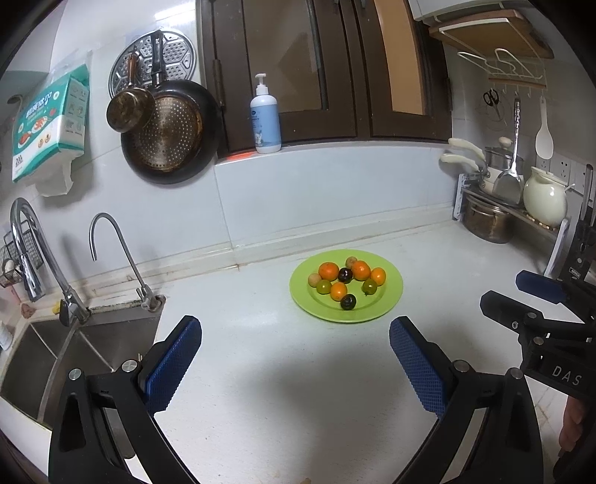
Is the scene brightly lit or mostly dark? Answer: Brightly lit
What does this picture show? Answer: A kitchen counter with a green plate of small, colourful round items, a metal sink to the left, pans and utensils hanging on the walls, and black gripper arms with blue pads in the foreground.
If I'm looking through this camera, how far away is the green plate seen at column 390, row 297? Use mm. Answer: 378
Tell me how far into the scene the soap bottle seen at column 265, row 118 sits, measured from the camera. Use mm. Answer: 418
